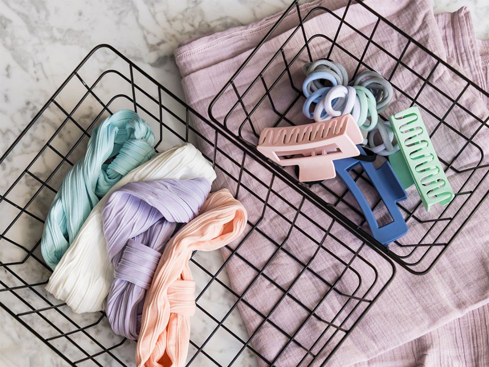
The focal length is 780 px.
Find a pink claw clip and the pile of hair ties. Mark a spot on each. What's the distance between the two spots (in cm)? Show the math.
Pink claw clip: at (312, 146), depth ≈ 74.2 cm
Pile of hair ties: at (350, 100), depth ≈ 78.1 cm
Offset across the image ≈ 6.3 cm
Depth offset = 78.1 - 74.2 = 3.9 cm
Straight-line distance = √(offset across the image² + depth offset²) = √(6.3² + 3.9²) = 7.4 cm
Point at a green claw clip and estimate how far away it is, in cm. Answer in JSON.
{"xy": [418, 159], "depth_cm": 78.4}
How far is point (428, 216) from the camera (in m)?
0.83
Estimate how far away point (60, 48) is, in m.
0.88
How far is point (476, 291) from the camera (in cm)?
82.5
